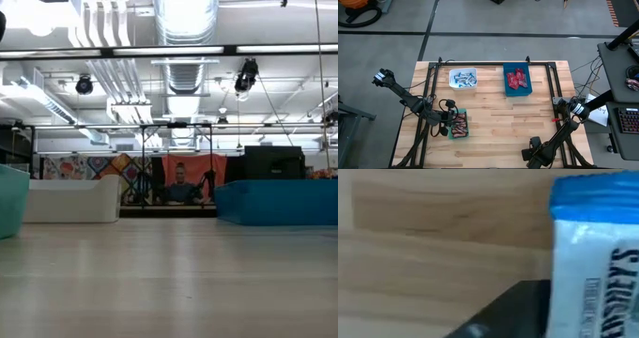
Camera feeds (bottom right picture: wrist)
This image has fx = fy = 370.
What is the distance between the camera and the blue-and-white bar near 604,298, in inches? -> 3.3
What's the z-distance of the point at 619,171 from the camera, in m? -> 0.083
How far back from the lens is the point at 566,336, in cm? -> 8.7
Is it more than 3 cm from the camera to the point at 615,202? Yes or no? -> Yes
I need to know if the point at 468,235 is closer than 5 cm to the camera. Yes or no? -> No
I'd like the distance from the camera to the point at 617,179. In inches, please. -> 2.9
